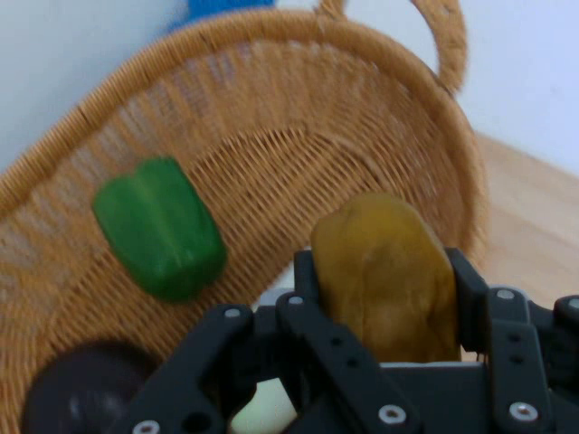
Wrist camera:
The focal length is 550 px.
Estimate the real-world distance between the green pepper @ (x=160, y=226) and the brownish-yellow potato @ (x=385, y=271). Answer in a sentence.
Answer: The real-world distance between the green pepper @ (x=160, y=226) and the brownish-yellow potato @ (x=385, y=271) is approximately 18.8cm.
distance the dark purple round vegetable @ (x=86, y=392) and the spot at (x=287, y=200)
Answer in a sentence.
Answer: Measured point to point, the dark purple round vegetable @ (x=86, y=392) and the spot at (x=287, y=200) are 17.0cm apart.
please estimate depth for the brownish-yellow potato @ (x=385, y=271)
Answer in a sentence.
Answer: The distance from the camera to the brownish-yellow potato @ (x=385, y=271) is 16.0cm.
What is the depth value of the dark purple round vegetable @ (x=86, y=392)? Answer in a sentence.
Answer: Looking through the camera, the dark purple round vegetable @ (x=86, y=392) is about 28.6cm away.
In terms of depth, which comes first from the camera: the spot at (x=258, y=121) or the green pepper @ (x=160, y=226)? Answer in a sentence.
Answer: Looking at the spot at (x=258, y=121) and the green pepper @ (x=160, y=226), what sits nearer the lens is the green pepper @ (x=160, y=226).
Depth of the spot at (x=125, y=360) from the viewer? Answer in a sentence.
Answer: The photo places the spot at (x=125, y=360) at a depth of 30.7cm.
Is it the spot at (x=430, y=287) or the spot at (x=229, y=162) that's closer to the camera? Answer in a sentence.
Answer: From the camera's viewpoint, the closer of the spot at (x=430, y=287) and the spot at (x=229, y=162) is the spot at (x=430, y=287).
What depth does the camera see the spot at (x=287, y=200) at? Answer in a sentence.
Answer: The range from the camera to the spot at (x=287, y=200) is 37.3cm.
